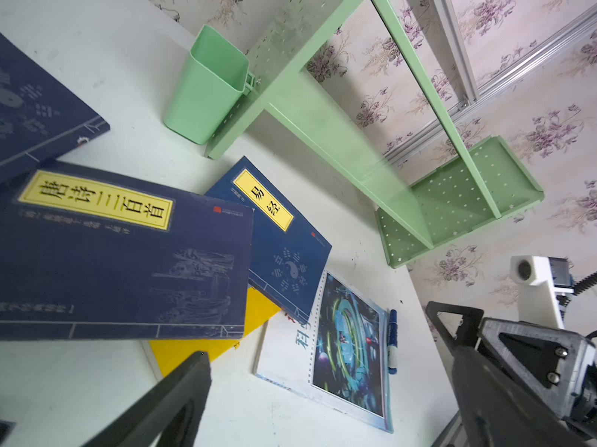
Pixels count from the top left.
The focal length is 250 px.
Prompt: Which object is more distant from the gripper's fingertips, the navy book at pixel (113, 256) or the green cup?
Response: The green cup.

Prompt: Moving the gripper left: does that take it toward the yellow book at pixel (171, 351)? Answer yes or no.
Response: Yes.

Prompt: To reach the navy book at pixel (113, 256) in this image, which way should the yellow book at pixel (171, 351) go vertically?
Response: Up.

